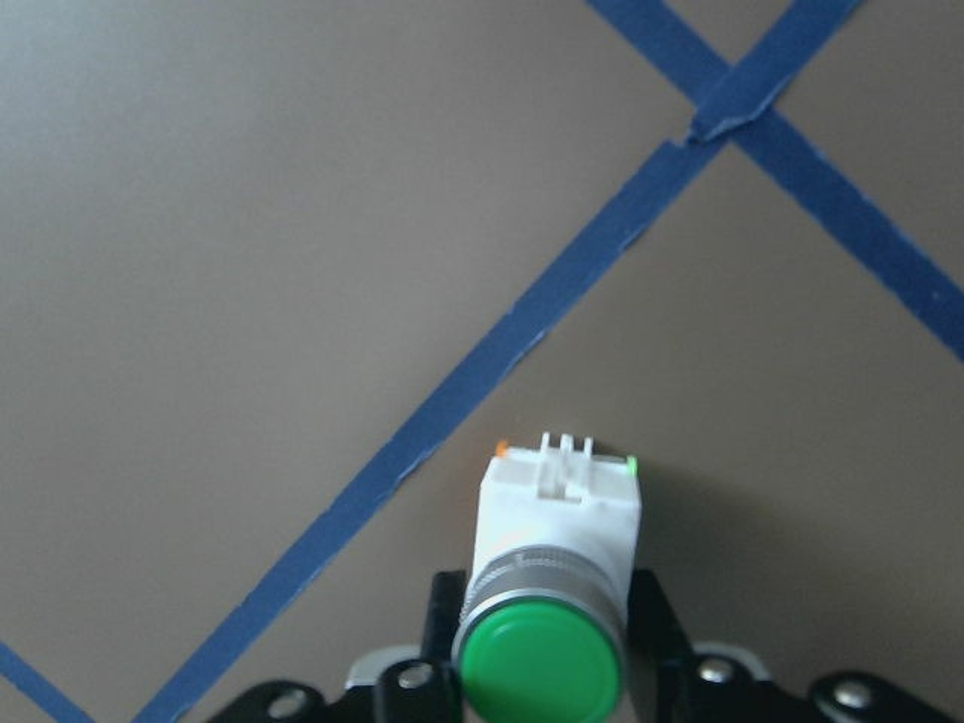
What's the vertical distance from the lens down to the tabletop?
about 6.1 inches

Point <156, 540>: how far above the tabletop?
about 0.0 inches

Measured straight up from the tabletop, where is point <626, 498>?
about 1.3 inches

